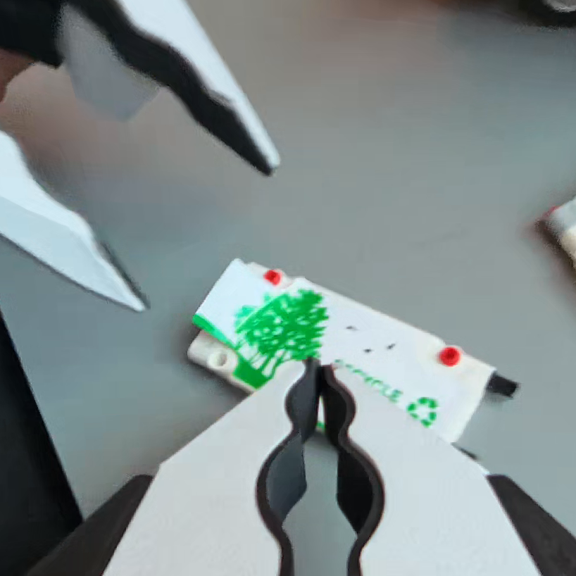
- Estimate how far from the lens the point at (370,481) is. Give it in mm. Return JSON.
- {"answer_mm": 90}
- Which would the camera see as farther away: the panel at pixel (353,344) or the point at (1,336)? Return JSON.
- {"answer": "point at (1,336)"}
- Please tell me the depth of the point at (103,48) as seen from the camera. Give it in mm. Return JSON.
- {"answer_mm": 203}
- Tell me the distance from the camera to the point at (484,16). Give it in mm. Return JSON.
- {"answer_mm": 241}
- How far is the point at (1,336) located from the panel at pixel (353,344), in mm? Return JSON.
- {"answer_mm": 142}
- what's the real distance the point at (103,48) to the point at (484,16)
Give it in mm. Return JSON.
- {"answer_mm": 139}
